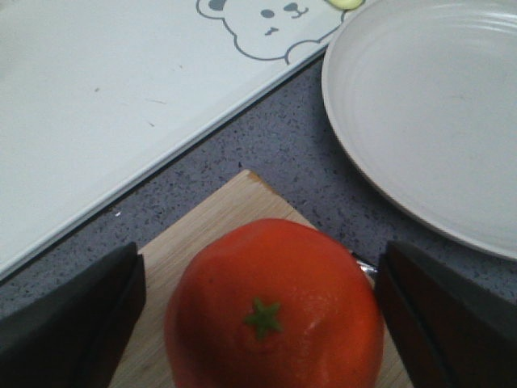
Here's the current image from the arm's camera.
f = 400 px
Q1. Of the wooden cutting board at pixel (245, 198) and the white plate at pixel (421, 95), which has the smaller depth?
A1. the wooden cutting board

